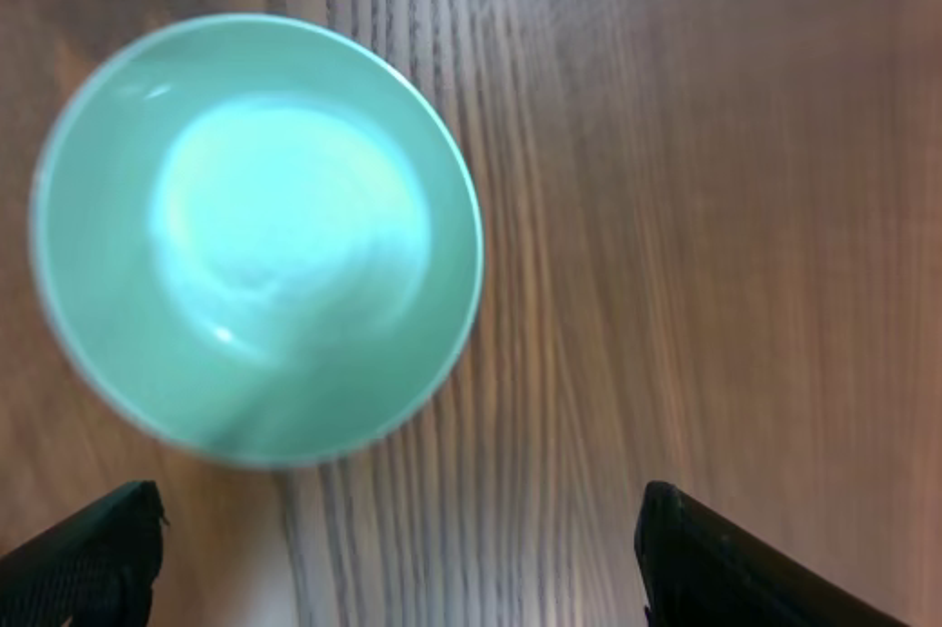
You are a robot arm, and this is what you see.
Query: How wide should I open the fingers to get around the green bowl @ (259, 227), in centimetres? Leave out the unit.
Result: 12.8
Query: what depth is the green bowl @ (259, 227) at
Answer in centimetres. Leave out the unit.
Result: 20.2
